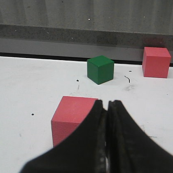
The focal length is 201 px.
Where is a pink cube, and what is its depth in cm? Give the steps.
Pixel: (70, 115)
Endpoints: (52, 141), (80, 97)
Span in pixels = √((80 - 52)² + (141 - 97)²) = 52 px
Physical span ≈ 7.5 cm
Distance = focal length × physical span / span in pixels = 201 × 7.5 / 52 = 29.0 cm
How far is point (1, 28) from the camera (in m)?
0.559
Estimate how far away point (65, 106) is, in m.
0.305
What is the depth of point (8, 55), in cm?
59.9
